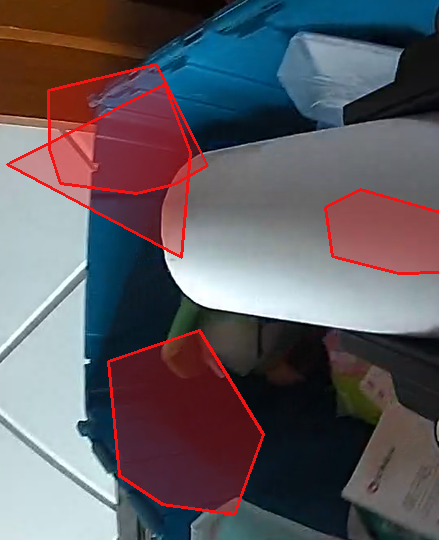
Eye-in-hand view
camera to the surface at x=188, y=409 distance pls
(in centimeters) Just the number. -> 59.7
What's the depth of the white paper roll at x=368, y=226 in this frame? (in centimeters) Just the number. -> 8.9
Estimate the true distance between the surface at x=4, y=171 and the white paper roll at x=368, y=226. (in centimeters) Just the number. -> 78.2
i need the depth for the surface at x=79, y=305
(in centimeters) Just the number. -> 83.5
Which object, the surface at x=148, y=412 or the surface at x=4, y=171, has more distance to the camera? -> surface at x=4, y=171
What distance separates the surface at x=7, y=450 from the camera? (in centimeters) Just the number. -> 78.2
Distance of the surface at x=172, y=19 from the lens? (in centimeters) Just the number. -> 72.8
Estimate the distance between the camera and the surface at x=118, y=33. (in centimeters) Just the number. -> 68.6
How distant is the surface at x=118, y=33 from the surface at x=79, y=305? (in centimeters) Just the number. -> 44.8
